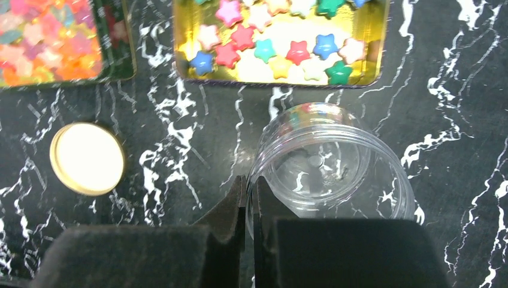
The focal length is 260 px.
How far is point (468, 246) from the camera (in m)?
0.29
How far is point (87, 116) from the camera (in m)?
0.29
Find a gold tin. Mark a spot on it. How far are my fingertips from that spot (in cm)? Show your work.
Where the fingertips would meet: pixel (251, 180), depth: about 14.9 cm
Gold tin: pixel (87, 157), depth: about 29.7 cm
Ahead = object depth - fingertip depth = 29.7 - 14.9 = 14.8 cm
Right of the fingertips: about -19.1 cm
Down from the fingertips: about -0.7 cm
Straight-line distance = sqrt(ahead^2 + right^2 + down^2) = sqrt(14.8^2 + (-19.1)^2 + (-0.7)^2) = 24.2 cm
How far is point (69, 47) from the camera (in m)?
0.26
